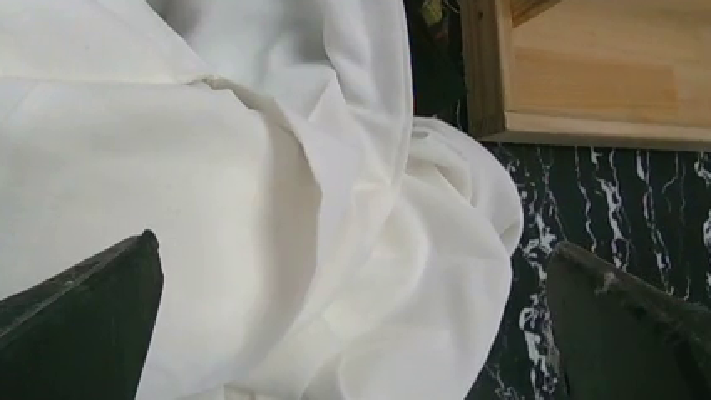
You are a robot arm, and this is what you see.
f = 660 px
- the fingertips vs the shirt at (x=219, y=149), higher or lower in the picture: lower
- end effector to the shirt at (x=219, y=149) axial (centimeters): 8.1
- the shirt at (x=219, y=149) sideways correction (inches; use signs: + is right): -2.0
